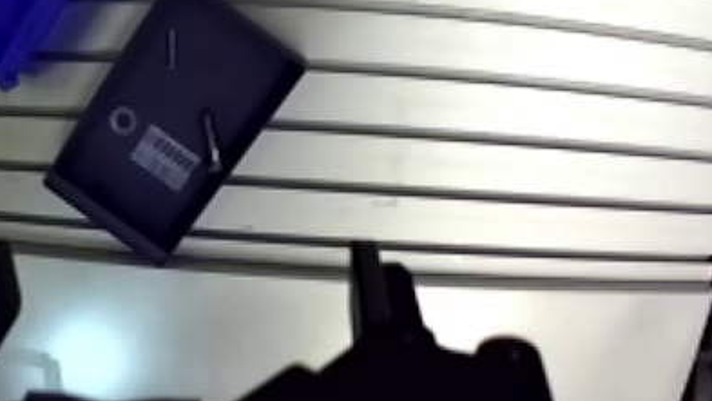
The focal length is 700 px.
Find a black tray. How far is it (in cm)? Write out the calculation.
Position in the image: (129, 173)
Edges: (98, 224), (243, 16)
Size in the image = √((243 − 98)² + (224 − 16)²) = 254 px
Real size ≈ 20.9 cm
Depth = focal length × real size ÷ size in the image = 700 × 20.9 ÷ 254 = 57.6 cm
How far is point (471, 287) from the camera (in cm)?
58.7
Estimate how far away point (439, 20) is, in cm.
53.3
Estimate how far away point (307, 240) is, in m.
0.599
